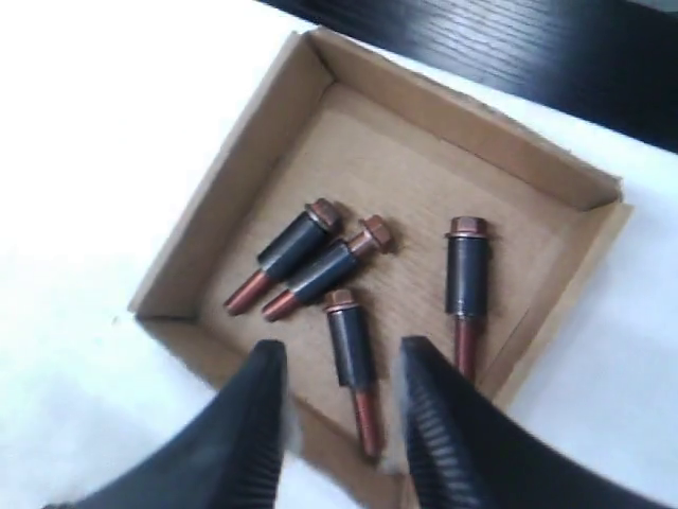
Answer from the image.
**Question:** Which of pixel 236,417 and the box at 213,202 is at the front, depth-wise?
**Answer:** Pixel 236,417 is nearer.

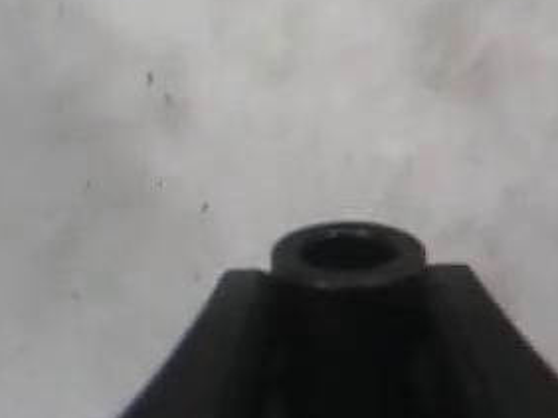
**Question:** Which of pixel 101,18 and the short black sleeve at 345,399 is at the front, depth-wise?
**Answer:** The short black sleeve at 345,399 is nearer.

